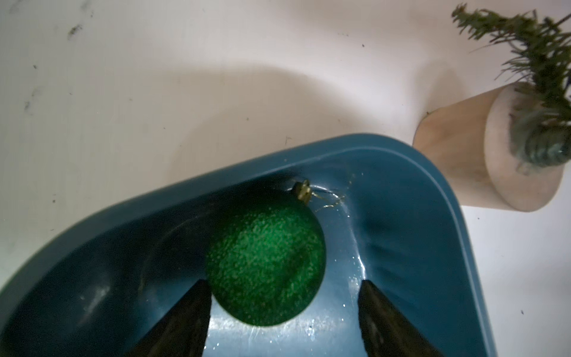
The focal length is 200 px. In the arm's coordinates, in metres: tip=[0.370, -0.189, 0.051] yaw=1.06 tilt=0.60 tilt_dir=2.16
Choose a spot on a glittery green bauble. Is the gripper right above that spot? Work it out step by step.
Glittery green bauble: at (265, 265)
Where the gripper would land: (285, 291)
Error right in the image ≈ -0.012 m
Error up in the image ≈ 0.017 m
Image right, in the arm's axes = (cos(yaw), sin(yaw)) = (cos(1.06), sin(1.06)) = (0.489, 0.872)
Image up, in the arm's axes = (-sin(yaw), cos(yaw)) = (-0.872, 0.489)
Move = error right × image right + error up × image up = -0.012 × (0.489, 0.872) + 0.017 × (-0.872, 0.489) = (-0.021, -0.002) m
New position = tip + move = (0.370, -0.189) + (-0.021, -0.002) = (0.349, -0.191) m
Distance to move = √((-0.021)² + (-0.002)²) = 0.021 m
Lined up (within 0.02 m)? 0.021 ≥ 0.02, so no
